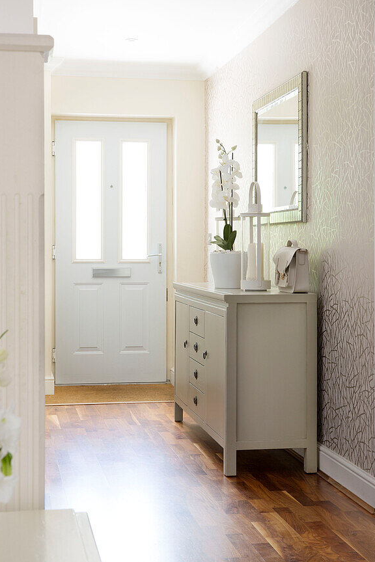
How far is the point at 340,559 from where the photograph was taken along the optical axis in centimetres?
241

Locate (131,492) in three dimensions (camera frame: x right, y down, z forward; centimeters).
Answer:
(-25, 94, 310)

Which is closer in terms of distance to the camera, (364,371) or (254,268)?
(364,371)

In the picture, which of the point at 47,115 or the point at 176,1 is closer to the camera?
the point at 176,1

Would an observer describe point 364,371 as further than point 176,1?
No

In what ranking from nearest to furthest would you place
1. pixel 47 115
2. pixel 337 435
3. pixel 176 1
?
1. pixel 337 435
2. pixel 176 1
3. pixel 47 115

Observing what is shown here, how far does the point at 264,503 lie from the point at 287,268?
112 cm

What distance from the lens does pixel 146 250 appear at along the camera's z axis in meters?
5.84

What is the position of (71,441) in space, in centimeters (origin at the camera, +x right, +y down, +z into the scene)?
(-66, 91, 394)

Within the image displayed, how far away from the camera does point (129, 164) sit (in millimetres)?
5775

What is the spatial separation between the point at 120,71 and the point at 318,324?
9.84ft

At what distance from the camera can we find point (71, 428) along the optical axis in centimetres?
424

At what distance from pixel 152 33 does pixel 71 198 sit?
1.57 meters

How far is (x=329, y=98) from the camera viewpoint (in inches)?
132

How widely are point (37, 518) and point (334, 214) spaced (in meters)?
2.55

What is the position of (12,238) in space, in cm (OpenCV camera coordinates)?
(-26, -6, 104)

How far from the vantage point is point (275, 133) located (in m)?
4.06

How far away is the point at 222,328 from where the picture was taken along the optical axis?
3408mm

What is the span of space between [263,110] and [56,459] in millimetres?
2370

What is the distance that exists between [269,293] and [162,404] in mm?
1889

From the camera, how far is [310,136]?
361cm

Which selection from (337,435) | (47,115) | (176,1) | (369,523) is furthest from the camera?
(47,115)

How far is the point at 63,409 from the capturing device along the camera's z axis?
478 centimetres
